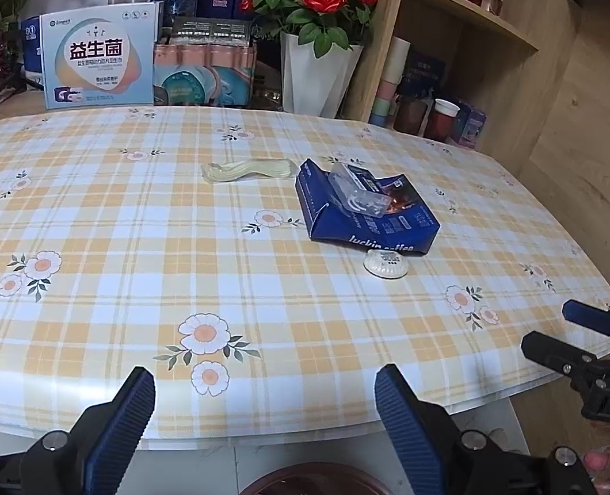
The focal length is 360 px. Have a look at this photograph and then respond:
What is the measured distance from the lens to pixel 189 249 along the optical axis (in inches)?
12.74

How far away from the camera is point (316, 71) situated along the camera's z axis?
2.167ft

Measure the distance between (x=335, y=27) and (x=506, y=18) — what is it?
562 millimetres

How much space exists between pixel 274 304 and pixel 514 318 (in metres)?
0.285

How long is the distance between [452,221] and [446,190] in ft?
0.339

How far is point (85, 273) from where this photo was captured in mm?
270

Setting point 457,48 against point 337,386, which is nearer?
point 337,386

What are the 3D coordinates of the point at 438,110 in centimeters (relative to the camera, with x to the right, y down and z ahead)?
(34.0, -34.5, 80.1)

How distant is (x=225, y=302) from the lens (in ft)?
0.936

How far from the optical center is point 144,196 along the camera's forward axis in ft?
1.224

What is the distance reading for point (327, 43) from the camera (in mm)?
553

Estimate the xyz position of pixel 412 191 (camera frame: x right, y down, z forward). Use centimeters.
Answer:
(13.8, -7.2, 43.5)

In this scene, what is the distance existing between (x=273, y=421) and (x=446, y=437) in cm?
18.1

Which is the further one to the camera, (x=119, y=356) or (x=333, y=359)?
(x=333, y=359)

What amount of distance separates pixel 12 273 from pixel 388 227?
0.396 m

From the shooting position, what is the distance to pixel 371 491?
15.44 inches

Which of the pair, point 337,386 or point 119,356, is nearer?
point 119,356

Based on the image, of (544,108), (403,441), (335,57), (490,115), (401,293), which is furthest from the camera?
(490,115)

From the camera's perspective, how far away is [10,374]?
180 mm

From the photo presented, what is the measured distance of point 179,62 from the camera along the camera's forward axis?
58.4 cm

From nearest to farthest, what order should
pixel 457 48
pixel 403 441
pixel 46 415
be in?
1. pixel 403 441
2. pixel 46 415
3. pixel 457 48

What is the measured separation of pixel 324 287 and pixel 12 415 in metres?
0.291

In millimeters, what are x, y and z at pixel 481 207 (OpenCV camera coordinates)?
(310, -73, 563)
